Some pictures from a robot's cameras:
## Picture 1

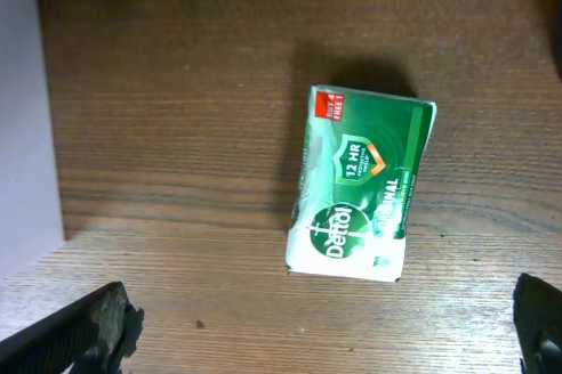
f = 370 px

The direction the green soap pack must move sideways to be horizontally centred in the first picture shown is left.
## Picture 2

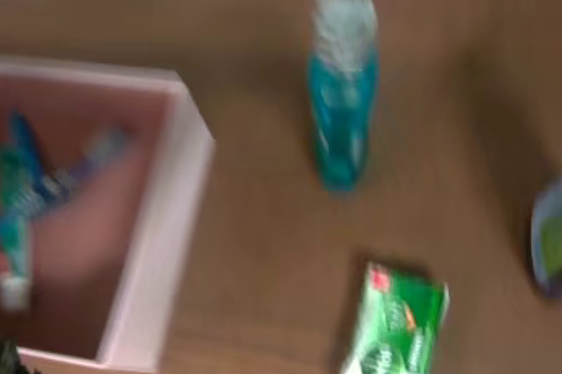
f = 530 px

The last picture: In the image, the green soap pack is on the right.
